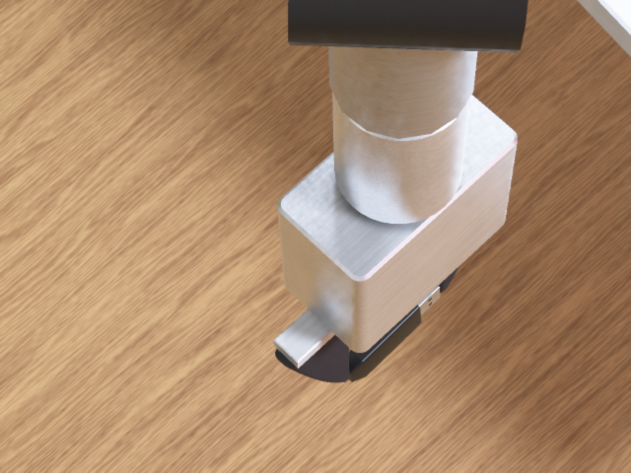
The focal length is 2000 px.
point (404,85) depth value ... 55.9 cm.
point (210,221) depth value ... 170.1 cm.
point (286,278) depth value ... 69.5 cm.
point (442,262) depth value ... 68.8 cm.
